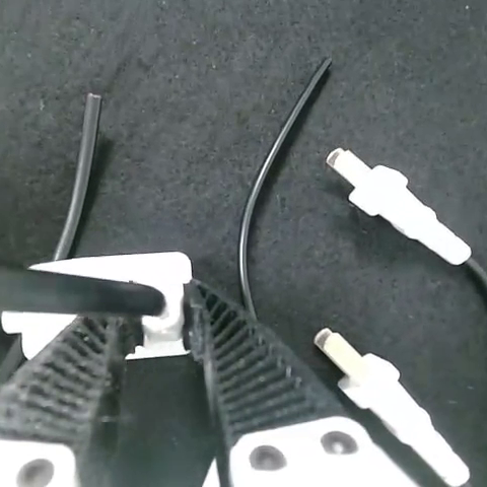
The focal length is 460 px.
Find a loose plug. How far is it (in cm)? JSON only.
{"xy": [395, 203], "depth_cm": 13.6}
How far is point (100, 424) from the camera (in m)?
0.086
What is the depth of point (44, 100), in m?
0.161
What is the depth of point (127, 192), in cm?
15.5
